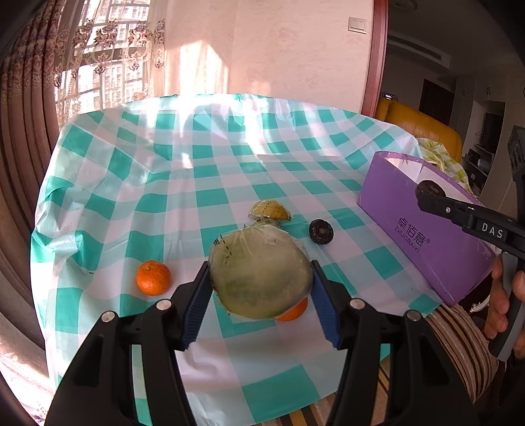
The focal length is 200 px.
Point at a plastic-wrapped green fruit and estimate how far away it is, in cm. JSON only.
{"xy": [259, 275], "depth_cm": 9.9}
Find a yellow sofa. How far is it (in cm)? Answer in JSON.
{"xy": [423, 128], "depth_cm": 104.0}
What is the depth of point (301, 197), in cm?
39.3
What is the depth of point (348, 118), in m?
0.656
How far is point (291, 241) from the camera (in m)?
0.119
